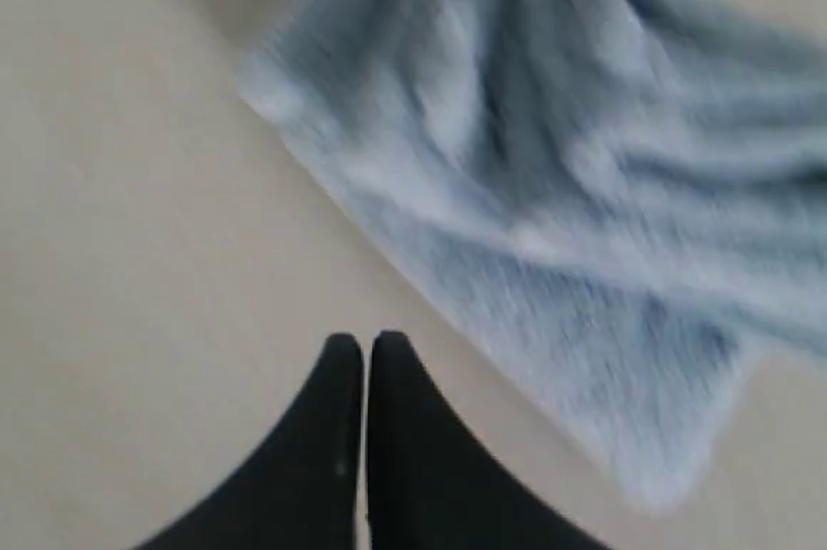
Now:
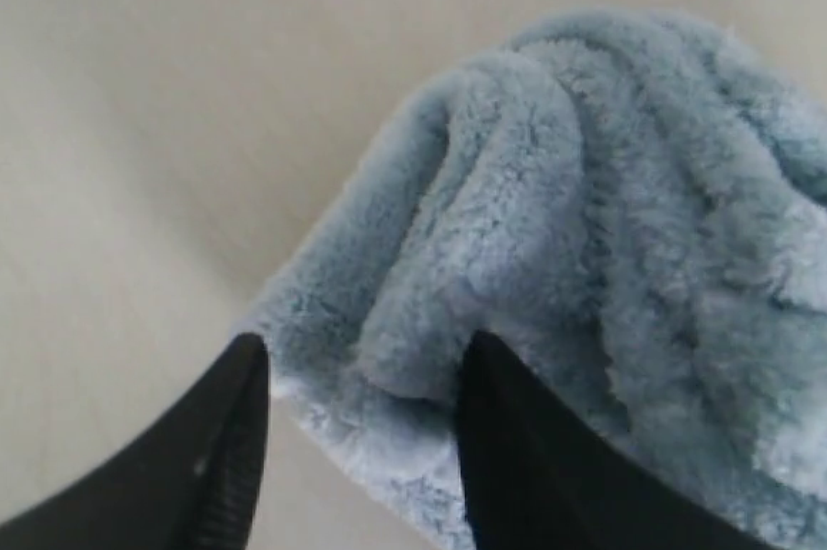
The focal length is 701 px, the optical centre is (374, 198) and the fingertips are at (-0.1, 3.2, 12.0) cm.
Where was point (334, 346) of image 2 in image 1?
[325, 74]
